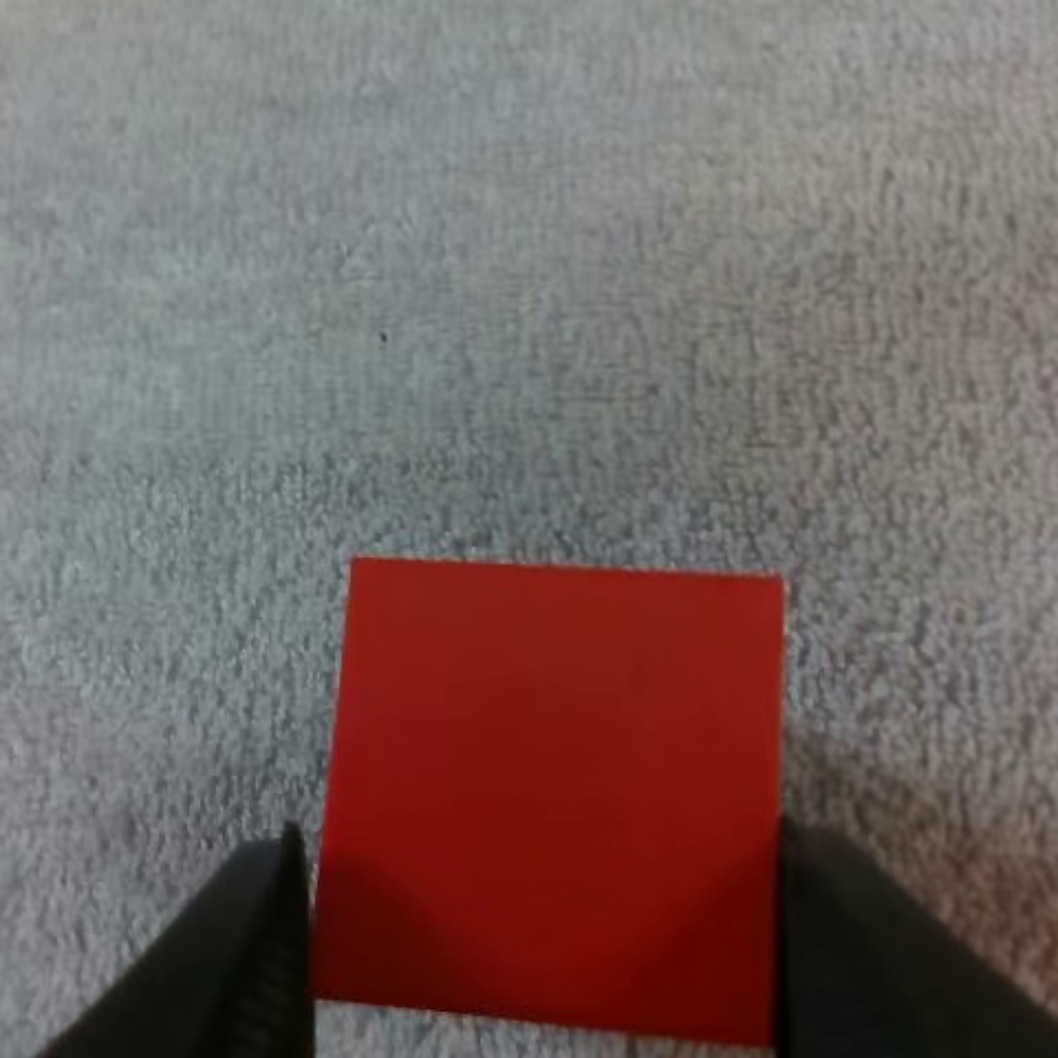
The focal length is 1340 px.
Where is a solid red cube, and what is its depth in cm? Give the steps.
Location: (549, 832)
Endpoints: (330, 790), (779, 811)
Size in pixels = √((779 − 330)² + (811 − 790)²) = 449 px
Real size ≈ 3.9 cm
Depth = focal length × real size ÷ size in pixels = 1340 × 3.9 ÷ 449 = 11.6 cm
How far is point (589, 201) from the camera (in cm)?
22.4
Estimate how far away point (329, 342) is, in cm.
22.8
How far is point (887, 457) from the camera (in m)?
0.20
